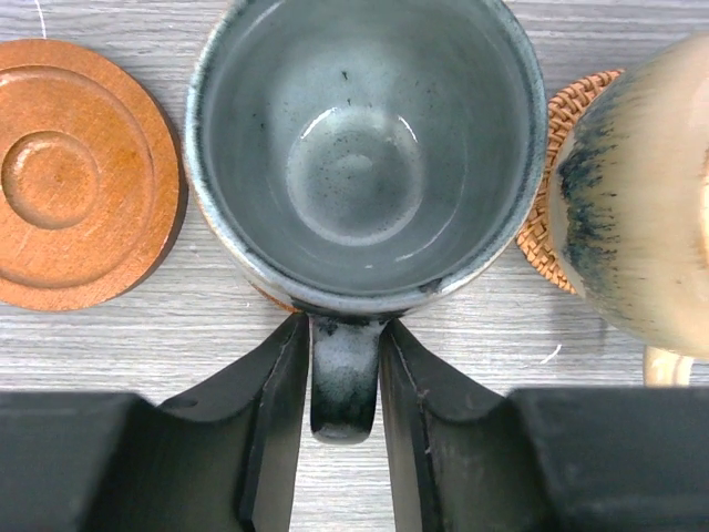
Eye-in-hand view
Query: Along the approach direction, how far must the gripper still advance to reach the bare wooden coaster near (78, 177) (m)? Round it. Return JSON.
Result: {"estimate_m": 0.07}
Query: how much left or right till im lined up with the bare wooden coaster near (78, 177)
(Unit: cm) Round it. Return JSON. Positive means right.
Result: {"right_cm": -11}
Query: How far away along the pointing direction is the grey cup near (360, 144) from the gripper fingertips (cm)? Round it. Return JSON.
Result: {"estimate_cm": 3}
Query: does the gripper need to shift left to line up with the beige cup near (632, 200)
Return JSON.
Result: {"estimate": false}
